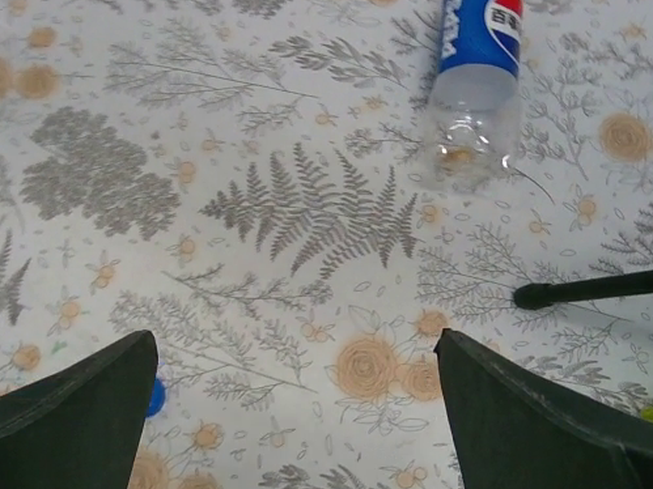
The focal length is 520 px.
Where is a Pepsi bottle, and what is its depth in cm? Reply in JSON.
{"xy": [474, 107], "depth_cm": 38.0}
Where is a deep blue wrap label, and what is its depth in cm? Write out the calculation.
Pixel: (482, 1)
Edge pixels: (442, 18), (519, 22)
Size in pixels = sqrt((519 - 442)**2 + (22 - 18)**2) = 77 px
Physical size ~ 5.1 cm
Depth = focal length * physical size / size in pixels = 520 * 5.1 / 77 = 34.4 cm
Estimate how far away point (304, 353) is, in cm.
35.8
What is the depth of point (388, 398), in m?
0.352
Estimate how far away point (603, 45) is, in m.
0.402
